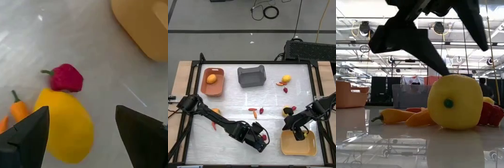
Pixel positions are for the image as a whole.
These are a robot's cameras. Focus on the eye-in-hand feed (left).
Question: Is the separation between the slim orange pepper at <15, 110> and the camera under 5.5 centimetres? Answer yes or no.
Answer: no

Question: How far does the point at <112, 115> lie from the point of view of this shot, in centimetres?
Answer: 19.6 centimetres

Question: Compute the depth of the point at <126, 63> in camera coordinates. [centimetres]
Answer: 21.2 centimetres

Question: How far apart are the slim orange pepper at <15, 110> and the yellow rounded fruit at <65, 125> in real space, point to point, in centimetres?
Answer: 5.0 centimetres

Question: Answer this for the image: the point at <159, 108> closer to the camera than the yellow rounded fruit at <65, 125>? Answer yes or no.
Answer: no

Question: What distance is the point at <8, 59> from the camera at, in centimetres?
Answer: 14.7 centimetres

